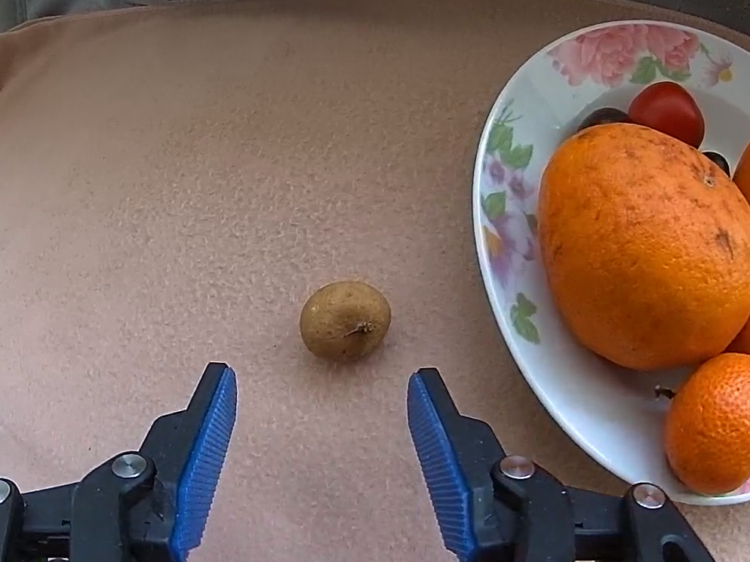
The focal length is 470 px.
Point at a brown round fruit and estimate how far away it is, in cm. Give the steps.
Position in the image: (344, 319)
Opposite edges: (299, 321), (391, 321)
Span in the image = 391 − 299 = 92 px
Physical span ≈ 2.7 cm
Distance from the camera = focal length × physical span ÷ span in the image = 470 × 2.7 ÷ 92 = 13.8 cm
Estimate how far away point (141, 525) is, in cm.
6.9
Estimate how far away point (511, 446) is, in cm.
12.2
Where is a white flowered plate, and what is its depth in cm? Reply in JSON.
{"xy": [509, 266], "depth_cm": 11.9}
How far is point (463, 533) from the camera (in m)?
0.065
